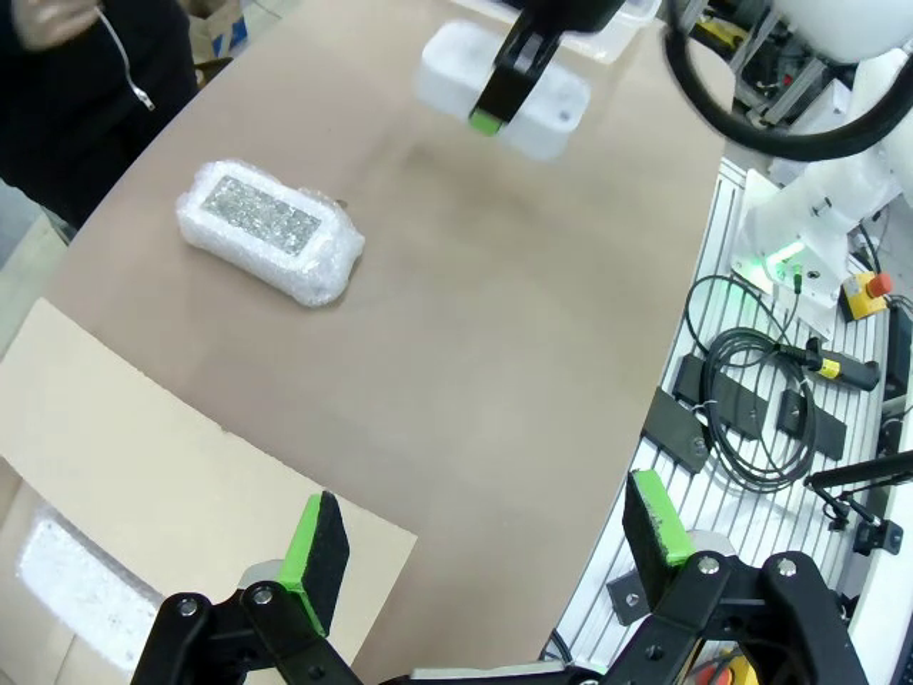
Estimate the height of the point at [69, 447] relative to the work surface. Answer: 4.2 inches
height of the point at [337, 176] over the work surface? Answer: 0.0 inches
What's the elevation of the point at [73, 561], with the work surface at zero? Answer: 2.2 inches
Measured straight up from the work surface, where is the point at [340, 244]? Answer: 1.8 inches
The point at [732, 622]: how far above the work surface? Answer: 13.4 inches
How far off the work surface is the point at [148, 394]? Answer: 4.2 inches
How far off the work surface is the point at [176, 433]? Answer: 4.2 inches
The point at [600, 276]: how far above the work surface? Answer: 0.0 inches
